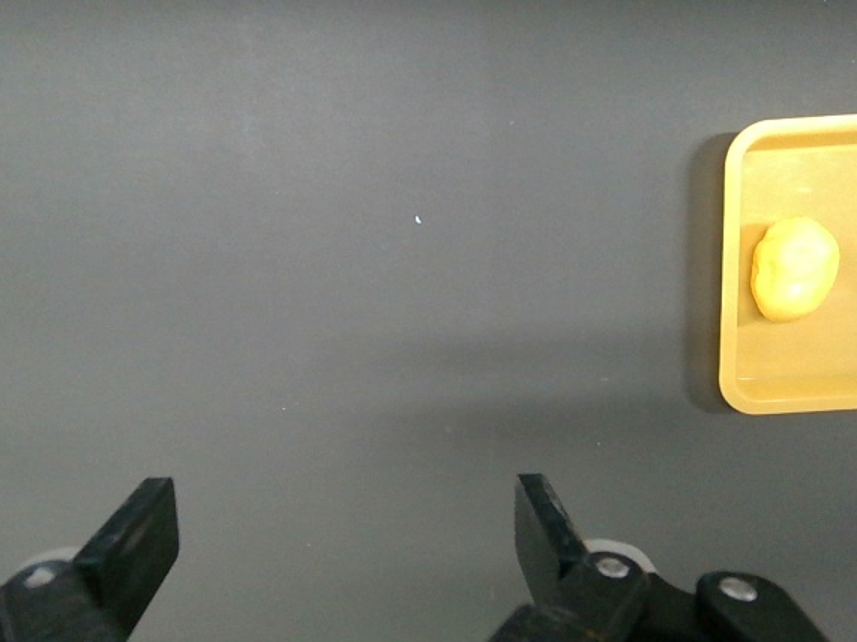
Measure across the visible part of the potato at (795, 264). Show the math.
Real span ≈ 8.8 cm
Edges: (795, 218), (795, 320)
Apparent span = 320 - 218 = 102 px
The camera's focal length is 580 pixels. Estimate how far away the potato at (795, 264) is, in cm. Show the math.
Distance = focal length · real span / apparent span = 580 · 8.8 / 102 = 50.0 cm
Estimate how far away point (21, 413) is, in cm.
56.1
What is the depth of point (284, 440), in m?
0.562
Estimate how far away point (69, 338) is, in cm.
55.0
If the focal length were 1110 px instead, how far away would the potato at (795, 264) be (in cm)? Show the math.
Distance = focal length · real span / apparent span = 1110 · 8.8 / 102 = 95.8 cm
